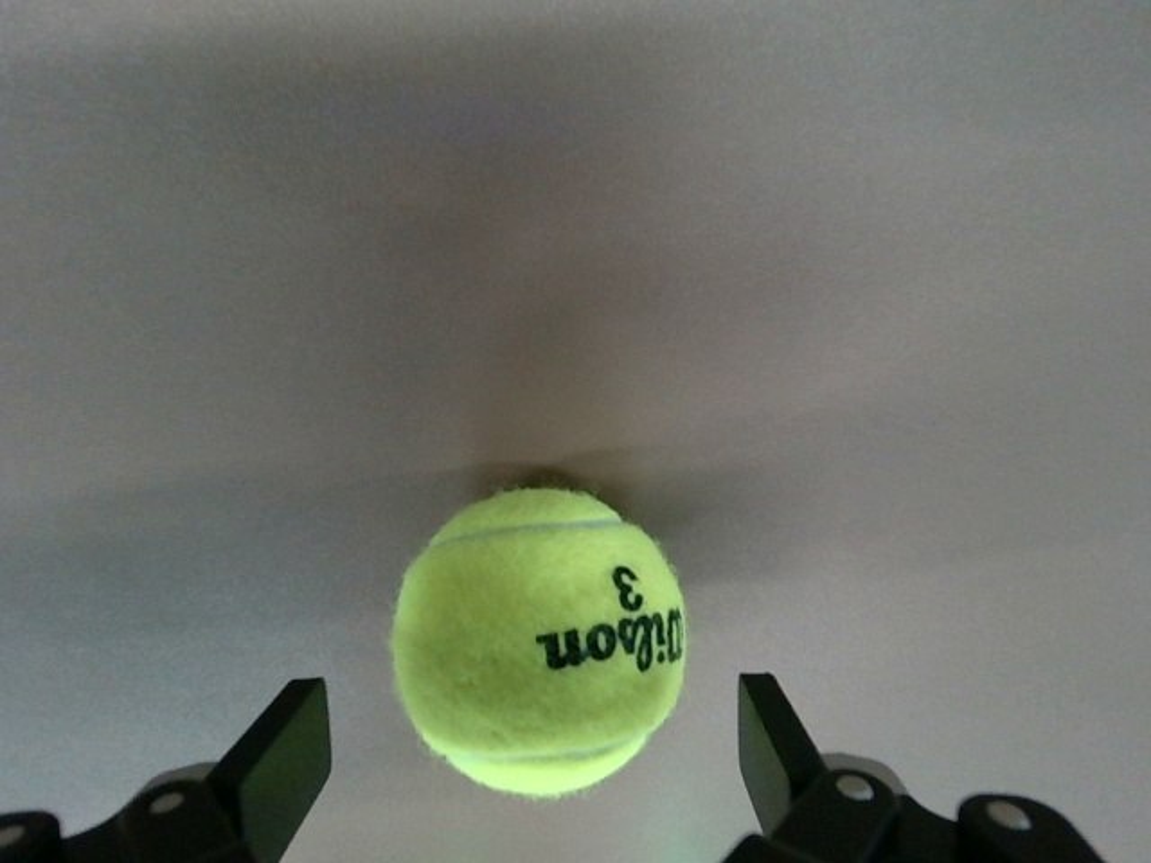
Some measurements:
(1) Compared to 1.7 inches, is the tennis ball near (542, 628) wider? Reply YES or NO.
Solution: YES
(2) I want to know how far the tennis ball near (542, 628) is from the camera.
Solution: Approximately 12.8 centimetres
